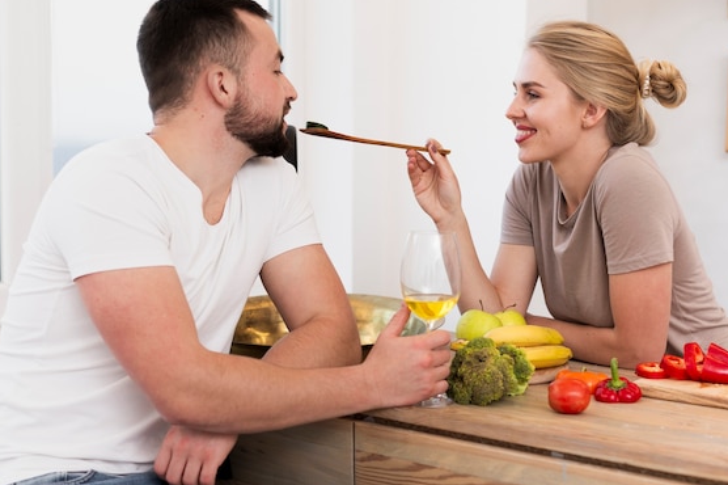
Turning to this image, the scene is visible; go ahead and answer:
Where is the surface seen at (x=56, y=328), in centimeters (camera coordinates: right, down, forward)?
(-49, 14, 171)

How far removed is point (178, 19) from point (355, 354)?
2.23 ft

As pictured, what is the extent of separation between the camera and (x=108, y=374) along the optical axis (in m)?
1.72

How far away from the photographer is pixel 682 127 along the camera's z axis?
3213 millimetres

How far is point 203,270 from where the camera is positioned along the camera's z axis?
181 centimetres

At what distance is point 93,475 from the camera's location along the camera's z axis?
1.68 m

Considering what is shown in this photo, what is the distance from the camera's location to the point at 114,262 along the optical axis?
159 centimetres

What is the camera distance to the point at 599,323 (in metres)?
2.26

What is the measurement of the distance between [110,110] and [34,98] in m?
0.28

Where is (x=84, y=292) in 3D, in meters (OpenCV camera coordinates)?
(-0.42, 0.08, 1.60)

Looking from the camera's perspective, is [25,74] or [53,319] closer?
[53,319]

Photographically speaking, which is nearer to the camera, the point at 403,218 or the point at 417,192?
the point at 417,192

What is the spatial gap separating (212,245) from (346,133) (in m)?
1.26

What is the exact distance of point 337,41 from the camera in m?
3.06

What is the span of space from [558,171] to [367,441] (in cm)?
83

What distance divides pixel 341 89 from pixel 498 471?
5.46 feet

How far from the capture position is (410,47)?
10.4 feet

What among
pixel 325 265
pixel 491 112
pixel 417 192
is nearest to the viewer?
pixel 325 265

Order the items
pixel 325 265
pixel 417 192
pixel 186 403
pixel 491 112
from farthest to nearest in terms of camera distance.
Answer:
1. pixel 491 112
2. pixel 417 192
3. pixel 325 265
4. pixel 186 403

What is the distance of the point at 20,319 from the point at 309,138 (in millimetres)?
1533

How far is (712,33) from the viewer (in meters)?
3.12

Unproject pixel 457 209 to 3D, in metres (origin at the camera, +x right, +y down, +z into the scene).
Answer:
(0.22, -0.08, 2.46)

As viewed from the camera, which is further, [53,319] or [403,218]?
[403,218]
